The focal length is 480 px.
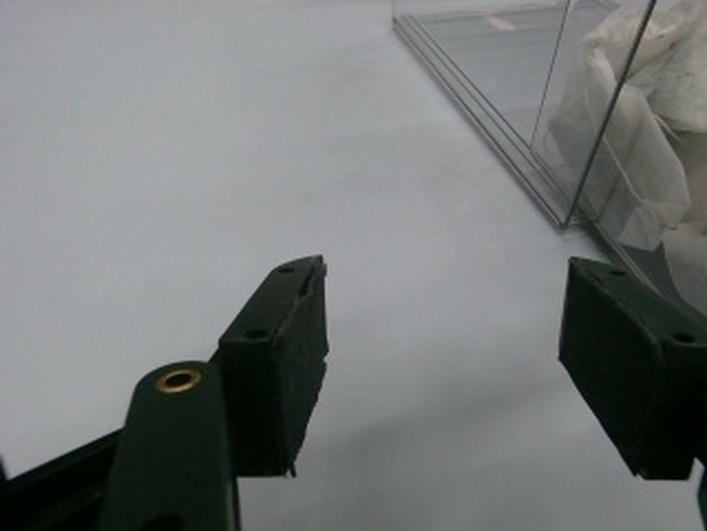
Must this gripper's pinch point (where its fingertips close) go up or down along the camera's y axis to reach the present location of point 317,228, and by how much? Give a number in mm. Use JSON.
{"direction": "up", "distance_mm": 20}

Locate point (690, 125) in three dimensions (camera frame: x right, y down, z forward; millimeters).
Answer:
(88, -37, 117)

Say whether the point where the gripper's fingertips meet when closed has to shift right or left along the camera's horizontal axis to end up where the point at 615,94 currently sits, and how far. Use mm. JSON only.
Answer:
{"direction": "right", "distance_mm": 51}

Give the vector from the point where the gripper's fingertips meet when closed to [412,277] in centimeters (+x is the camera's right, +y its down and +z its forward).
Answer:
(-0.1, -0.4, 4.3)

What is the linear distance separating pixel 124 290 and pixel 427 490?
4.25 inches

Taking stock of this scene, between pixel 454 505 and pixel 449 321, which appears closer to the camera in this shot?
pixel 454 505

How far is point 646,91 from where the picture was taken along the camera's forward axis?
0.429 feet

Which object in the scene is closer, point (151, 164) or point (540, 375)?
point (540, 375)

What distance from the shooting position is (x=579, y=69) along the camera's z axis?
5.41 inches

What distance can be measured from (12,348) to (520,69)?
0.248 meters

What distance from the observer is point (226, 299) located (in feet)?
0.495

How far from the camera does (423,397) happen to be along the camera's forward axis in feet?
0.417

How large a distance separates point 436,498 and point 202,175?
5.67 inches

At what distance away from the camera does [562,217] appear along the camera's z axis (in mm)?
169

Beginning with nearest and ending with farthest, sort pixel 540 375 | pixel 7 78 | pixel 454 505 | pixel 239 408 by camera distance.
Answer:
pixel 239 408
pixel 454 505
pixel 540 375
pixel 7 78

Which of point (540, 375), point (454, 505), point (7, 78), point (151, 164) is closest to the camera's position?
point (454, 505)

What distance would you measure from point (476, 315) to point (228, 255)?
3.27 inches

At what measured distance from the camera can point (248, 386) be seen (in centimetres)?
6.8

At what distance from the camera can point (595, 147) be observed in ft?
0.444

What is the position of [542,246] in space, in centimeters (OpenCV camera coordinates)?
(6.6, -0.7, 16.2)

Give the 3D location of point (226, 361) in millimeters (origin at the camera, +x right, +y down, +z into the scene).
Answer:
(-17, 13, 68)

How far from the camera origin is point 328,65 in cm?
25.3

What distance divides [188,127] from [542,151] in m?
0.151

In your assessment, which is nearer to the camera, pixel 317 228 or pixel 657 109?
pixel 657 109

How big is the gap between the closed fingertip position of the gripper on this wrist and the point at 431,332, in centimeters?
3.1

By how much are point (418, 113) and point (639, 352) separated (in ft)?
0.576

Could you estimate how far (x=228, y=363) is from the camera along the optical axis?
0.068 metres
